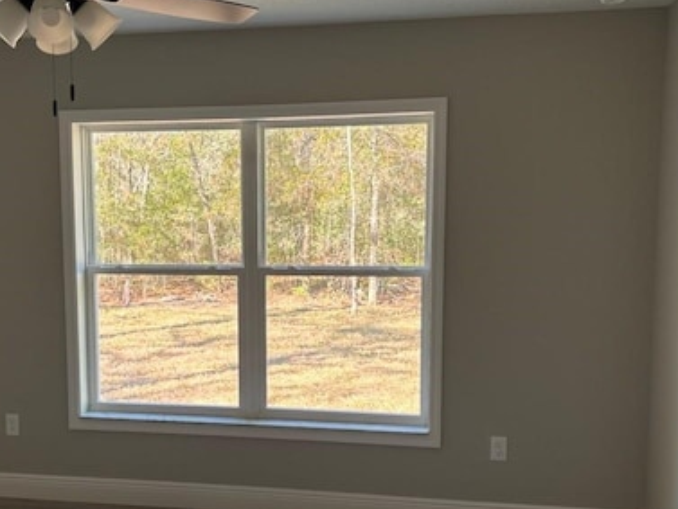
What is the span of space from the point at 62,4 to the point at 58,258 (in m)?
2.29

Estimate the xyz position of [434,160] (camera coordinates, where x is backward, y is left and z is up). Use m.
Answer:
(-3.69, -0.44, 0.43)

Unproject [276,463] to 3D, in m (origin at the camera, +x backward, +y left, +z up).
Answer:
(-3.85, 0.32, -1.05)

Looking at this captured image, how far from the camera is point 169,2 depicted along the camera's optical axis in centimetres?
221

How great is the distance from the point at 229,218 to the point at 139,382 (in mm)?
1004

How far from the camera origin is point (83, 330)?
3.96 metres

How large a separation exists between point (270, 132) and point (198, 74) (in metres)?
0.45

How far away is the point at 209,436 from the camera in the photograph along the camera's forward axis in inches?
153

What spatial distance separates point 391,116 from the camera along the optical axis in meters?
3.76

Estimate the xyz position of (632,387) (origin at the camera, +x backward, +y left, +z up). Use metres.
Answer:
(-3.63, -1.33, -0.61)

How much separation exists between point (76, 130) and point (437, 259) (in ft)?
6.36

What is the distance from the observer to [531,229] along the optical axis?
3.65 m

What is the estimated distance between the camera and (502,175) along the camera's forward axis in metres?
3.66

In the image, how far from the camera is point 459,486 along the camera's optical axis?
12.3ft

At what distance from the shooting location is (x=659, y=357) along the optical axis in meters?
3.51

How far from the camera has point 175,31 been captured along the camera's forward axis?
3.79 meters

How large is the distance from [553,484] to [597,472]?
210 millimetres

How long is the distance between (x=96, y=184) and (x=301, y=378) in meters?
1.47
